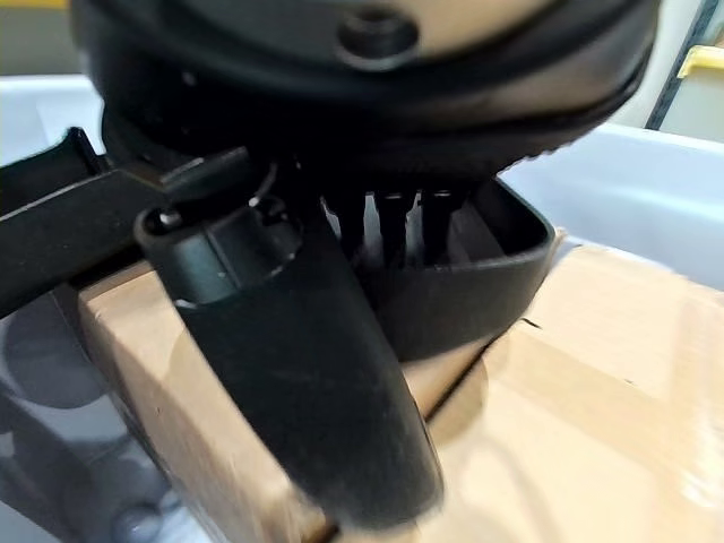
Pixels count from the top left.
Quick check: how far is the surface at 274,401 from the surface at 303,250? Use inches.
About 1.2 inches.
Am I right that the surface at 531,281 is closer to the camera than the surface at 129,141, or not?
Nope.
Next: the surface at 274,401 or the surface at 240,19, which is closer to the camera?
The surface at 240,19.
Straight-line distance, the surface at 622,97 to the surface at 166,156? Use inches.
About 3.0 inches.
